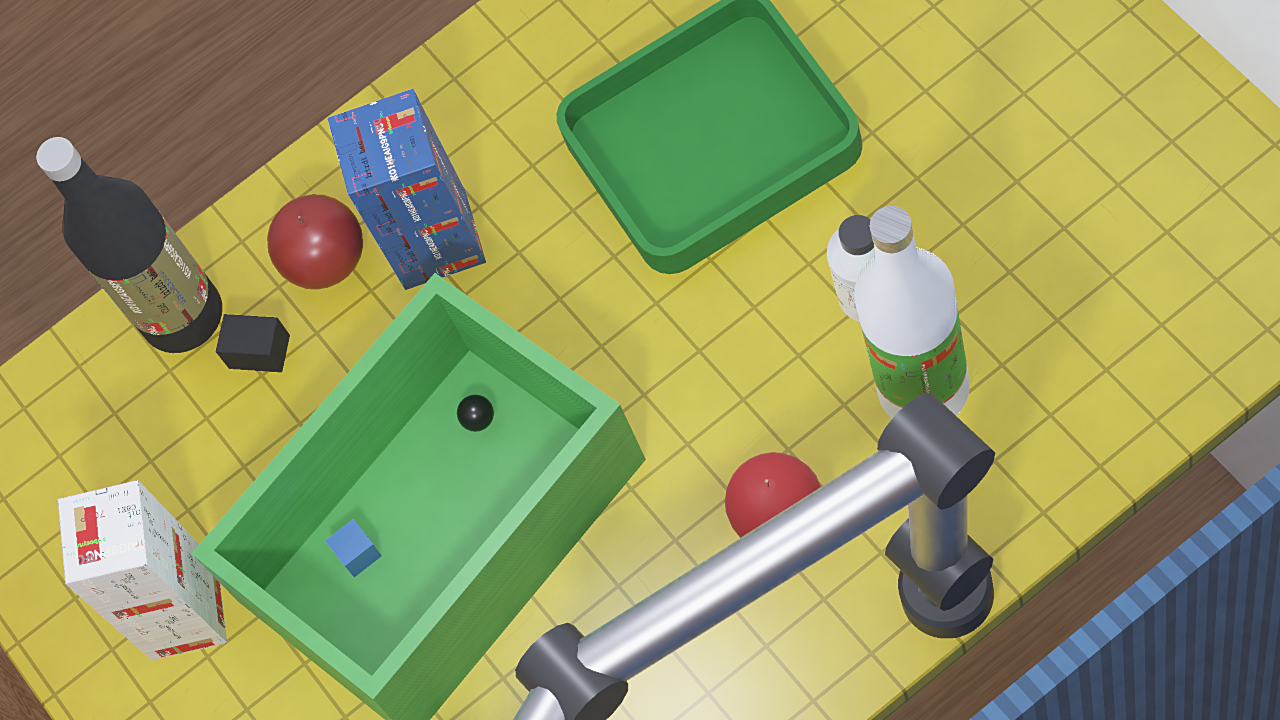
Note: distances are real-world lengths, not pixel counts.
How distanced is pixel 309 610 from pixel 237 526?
12.1cm

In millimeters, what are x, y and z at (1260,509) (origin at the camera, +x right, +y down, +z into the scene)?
(428, 103, 1876)

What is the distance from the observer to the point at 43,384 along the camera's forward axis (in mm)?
2380

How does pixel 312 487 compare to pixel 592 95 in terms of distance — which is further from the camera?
pixel 592 95

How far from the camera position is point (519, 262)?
2.346m

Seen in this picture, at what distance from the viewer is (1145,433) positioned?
2.185 m

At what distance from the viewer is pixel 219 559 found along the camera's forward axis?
2.150 meters

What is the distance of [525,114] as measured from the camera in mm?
2404

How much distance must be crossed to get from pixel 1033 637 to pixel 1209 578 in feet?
3.873

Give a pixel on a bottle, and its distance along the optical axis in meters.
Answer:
[910, 319], 2.040 meters

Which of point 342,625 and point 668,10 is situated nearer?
point 342,625

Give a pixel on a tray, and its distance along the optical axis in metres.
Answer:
(709, 132), 2.361 metres

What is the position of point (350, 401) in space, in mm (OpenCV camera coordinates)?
(-234, 34, 2198)

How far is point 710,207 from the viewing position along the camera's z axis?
2.332 meters

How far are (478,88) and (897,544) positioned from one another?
62.5 centimetres

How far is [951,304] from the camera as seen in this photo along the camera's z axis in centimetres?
205.6

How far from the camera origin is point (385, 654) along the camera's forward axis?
87.40 inches

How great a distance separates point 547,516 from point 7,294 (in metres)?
1.545
